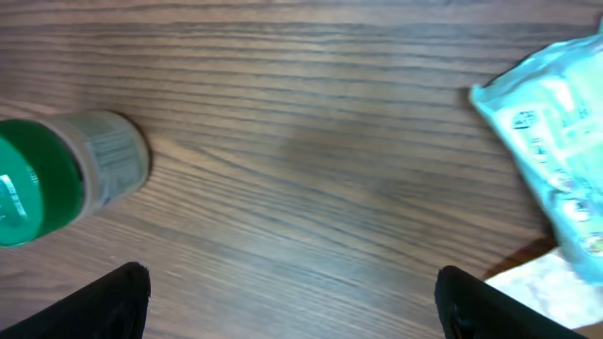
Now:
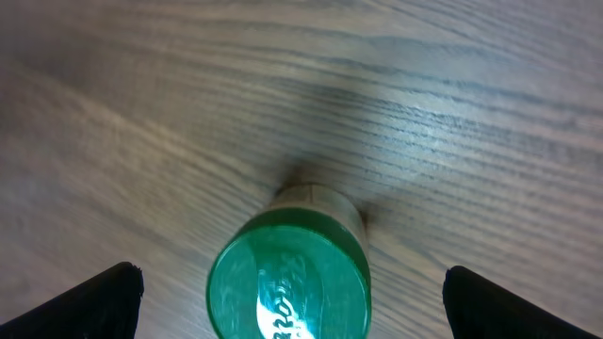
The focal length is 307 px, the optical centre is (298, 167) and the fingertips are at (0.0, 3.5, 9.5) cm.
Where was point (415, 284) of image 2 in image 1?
[200, 178]
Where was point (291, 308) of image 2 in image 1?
out of view
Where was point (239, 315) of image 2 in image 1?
out of view
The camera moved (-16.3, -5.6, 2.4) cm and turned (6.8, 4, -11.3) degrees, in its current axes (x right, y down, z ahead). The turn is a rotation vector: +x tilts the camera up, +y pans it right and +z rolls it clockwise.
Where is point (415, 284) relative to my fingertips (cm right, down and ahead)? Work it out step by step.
In image 1: (200, 178)
Lens distortion: small
With the camera's turn undone = (200, 178) rotated by (-6.8, -4, 11.3) degrees = (171, 193)
Shift in x = 171 - 415 = -244 px
Pixels from centre = 171 - 298 = -127 px
Depth = (focal length * move right - pixels from centre * move ahead) / shift = (307 * (-16.3) - (-127) * 2.4) / (-244) = (-5004.1 - (-304.8)) / (-244) = -4699.3 / (-244) = 19.3 cm
Right of the camera = (x - centre x) * depth / focal length = (415 - 298) * 19.3 / 307 = 7.4 cm
Down from the camera = (y - centre y) * depth / focal length = (284 - 167) * 19.3 / 307 = 7.4 cm
Offset = (right, down, depth) - fingertips = (7.4, 7.4, 19.3) - (0.0, 3.5, 9.5) = (7.4, 3.9, 9.8) cm
Would the fingertips close on that exact spot? no
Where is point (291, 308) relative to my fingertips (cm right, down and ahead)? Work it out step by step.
In image 1: out of view, so can't triangulate
Depth ~ 11.6 cm
Right of the camera = (x - centre x) * depth / focal length = (291 - 298) * 11.6 / 307 = -0.3 cm
Down from the camera = (y - centre y) * depth / focal length = (308 - 167) * 11.6 / 307 = 5.3 cm
Offset = (right, down, depth) - fingertips = (-0.3, 5.3, 11.6) - (0.0, 3.5, 9.5) = (-0.3, 1.8, 2.1) cm
Would the fingertips close on that exact spot? no
